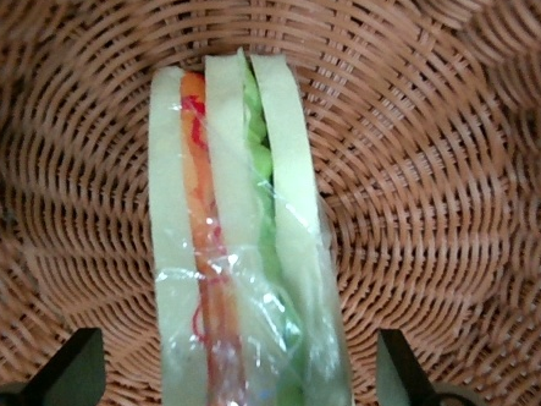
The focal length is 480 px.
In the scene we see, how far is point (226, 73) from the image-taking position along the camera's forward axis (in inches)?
5.86

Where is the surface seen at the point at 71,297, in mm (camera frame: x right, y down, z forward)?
(-94, 44, 226)

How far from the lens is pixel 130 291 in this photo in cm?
22.0

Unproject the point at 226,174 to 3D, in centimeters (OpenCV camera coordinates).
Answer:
(-1.3, -0.9, 13.9)

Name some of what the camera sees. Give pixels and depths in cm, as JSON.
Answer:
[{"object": "sandwich", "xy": [241, 287], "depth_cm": 13.0}]

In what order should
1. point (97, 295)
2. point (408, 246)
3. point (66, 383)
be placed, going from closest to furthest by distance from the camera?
point (66, 383) → point (408, 246) → point (97, 295)

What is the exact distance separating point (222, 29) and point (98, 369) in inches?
4.73

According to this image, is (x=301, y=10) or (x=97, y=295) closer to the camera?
(x=301, y=10)

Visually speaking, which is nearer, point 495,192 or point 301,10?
point 301,10

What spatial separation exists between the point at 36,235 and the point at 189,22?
11.8 cm

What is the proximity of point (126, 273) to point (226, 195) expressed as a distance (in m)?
0.10

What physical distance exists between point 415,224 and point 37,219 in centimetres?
16.1

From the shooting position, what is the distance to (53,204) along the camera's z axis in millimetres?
205

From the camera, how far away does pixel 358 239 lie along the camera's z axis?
7.78 inches

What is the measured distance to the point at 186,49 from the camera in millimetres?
170

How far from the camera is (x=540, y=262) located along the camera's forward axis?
0.613ft

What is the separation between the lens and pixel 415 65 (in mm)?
165

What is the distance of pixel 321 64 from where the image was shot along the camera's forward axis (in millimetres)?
167
